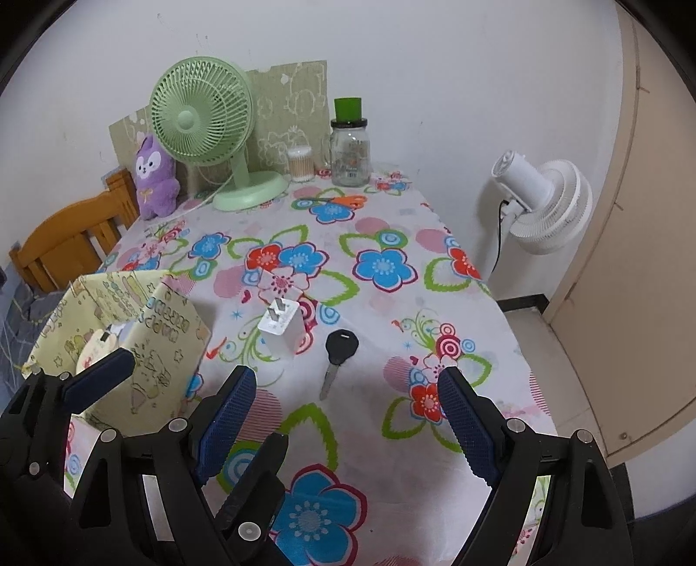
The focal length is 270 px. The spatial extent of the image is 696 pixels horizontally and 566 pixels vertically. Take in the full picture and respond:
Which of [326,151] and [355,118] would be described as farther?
[326,151]

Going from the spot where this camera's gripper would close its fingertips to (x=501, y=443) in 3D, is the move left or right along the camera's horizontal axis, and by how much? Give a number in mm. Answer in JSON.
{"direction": "right", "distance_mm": 45}

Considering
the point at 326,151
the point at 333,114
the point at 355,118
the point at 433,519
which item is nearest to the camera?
the point at 433,519

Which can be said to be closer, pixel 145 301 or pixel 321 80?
pixel 145 301

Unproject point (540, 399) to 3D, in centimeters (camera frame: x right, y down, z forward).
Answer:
(19.3, 10.0, 19.9)

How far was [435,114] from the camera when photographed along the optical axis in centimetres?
52.9

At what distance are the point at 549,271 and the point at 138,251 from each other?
1.49 meters

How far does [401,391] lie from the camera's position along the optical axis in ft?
0.73

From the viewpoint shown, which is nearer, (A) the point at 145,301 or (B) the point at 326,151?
(A) the point at 145,301

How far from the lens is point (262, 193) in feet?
1.63

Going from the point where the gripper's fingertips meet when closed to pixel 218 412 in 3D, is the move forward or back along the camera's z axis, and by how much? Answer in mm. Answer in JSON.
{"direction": "back", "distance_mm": 51}

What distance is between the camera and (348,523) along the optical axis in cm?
14.7

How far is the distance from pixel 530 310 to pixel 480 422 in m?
1.45

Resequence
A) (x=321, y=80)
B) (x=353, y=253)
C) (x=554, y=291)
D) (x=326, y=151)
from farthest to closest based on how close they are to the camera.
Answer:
(x=554, y=291)
(x=326, y=151)
(x=321, y=80)
(x=353, y=253)

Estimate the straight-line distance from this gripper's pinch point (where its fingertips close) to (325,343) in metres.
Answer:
0.14

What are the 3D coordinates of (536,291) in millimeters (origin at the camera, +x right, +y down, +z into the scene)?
(943, -36, 1082)

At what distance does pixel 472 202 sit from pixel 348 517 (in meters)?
0.83

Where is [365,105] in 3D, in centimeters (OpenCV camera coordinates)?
(4.7, -45.5, 51.1)

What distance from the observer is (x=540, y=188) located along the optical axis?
0.49m

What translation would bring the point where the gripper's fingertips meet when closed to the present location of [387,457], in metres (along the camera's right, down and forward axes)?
(0.032, 0.090, 0.055)

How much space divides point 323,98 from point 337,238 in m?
0.39

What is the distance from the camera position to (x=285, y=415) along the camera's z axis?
0.21 meters

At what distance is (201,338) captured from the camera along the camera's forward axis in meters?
0.25

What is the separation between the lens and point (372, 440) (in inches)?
7.67

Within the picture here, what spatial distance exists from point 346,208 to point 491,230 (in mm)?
611

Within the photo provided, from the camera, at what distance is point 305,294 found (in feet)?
1.00

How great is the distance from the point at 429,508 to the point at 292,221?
435 millimetres
